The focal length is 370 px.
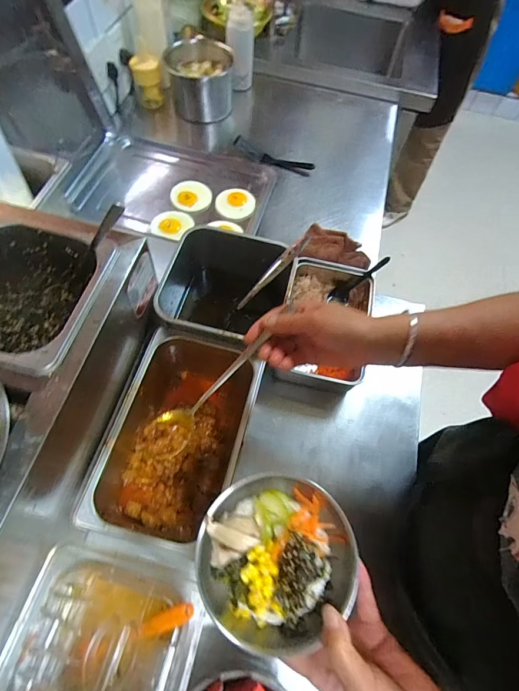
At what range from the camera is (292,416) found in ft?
1.879

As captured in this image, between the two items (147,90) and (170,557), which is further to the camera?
(147,90)

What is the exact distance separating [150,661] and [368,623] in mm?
208

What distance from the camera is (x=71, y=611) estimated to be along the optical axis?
1.203 feet

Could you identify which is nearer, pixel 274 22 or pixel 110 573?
pixel 110 573

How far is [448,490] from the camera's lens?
0.411 meters

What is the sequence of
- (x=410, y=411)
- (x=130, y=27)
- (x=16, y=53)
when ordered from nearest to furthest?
(x=410, y=411) → (x=16, y=53) → (x=130, y=27)

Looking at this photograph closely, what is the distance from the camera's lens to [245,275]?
25.71 inches

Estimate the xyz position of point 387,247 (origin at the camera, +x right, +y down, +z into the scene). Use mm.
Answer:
(639, -489, 1850)

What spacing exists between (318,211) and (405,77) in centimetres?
56.4

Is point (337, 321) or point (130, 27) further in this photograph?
point (130, 27)

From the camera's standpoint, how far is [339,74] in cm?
104.7

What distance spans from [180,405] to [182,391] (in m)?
0.022

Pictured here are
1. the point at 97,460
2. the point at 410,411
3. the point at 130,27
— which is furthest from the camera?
the point at 130,27

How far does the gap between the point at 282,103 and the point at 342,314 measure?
90.7cm

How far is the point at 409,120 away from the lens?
1.053 m

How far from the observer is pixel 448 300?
201.0 cm

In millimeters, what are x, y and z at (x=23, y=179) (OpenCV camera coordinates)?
(-383, -270, 601)

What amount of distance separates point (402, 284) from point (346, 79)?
3.680 ft

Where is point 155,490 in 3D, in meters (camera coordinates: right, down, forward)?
(-0.134, 0.188, 0.479)

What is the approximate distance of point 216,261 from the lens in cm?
63.0

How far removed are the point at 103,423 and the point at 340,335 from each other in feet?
1.042

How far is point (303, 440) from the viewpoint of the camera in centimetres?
55.4
